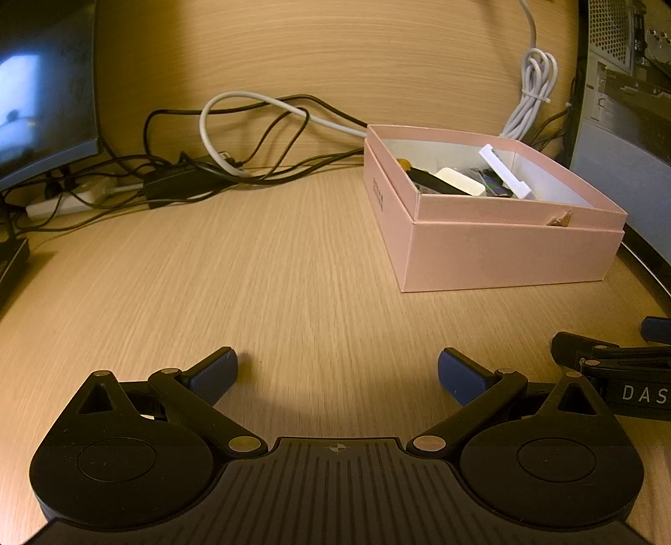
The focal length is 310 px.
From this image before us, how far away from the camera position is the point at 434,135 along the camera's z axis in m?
0.312

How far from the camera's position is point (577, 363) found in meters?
0.124

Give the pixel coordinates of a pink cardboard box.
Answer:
(503, 255)

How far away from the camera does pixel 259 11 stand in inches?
10.21

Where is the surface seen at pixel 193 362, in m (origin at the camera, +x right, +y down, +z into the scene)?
(-0.078, 0.046, 0.153)

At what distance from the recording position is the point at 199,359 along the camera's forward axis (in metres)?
0.155

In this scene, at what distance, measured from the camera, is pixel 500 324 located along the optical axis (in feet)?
0.573

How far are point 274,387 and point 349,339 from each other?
0.159ft

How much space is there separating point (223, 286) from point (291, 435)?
0.115 meters

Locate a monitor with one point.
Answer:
(41, 83)

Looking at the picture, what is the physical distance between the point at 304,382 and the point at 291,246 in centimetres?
12.0

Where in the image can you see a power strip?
[64, 205]

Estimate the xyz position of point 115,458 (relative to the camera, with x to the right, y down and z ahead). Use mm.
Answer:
(-44, 36, 43)

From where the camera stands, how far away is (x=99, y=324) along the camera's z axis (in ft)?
0.555

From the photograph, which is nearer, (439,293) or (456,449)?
(456,449)

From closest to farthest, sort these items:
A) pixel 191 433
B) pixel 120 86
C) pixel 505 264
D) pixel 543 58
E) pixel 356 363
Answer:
pixel 191 433 < pixel 356 363 < pixel 505 264 < pixel 543 58 < pixel 120 86

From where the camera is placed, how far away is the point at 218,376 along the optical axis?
0.113 metres

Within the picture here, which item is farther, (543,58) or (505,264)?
(543,58)

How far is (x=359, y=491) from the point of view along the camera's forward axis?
1.83 inches

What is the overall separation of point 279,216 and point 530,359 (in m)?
0.230
